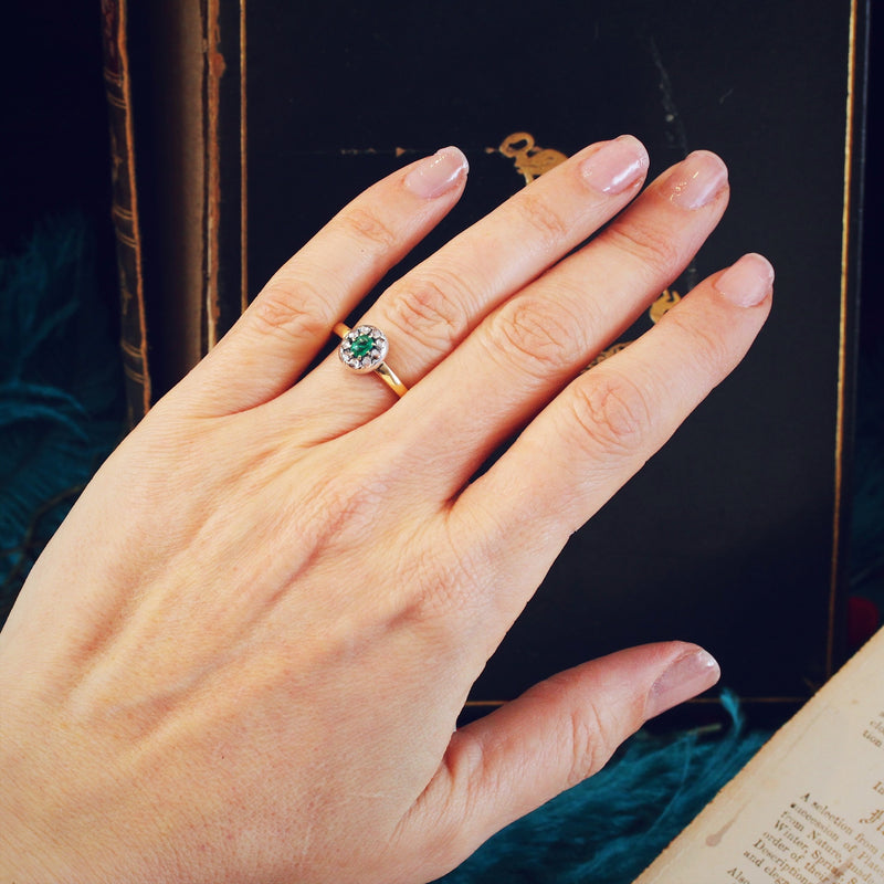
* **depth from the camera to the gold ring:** 25.5cm.
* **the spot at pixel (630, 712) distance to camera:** 25.9cm.
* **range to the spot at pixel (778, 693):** 31.1cm.
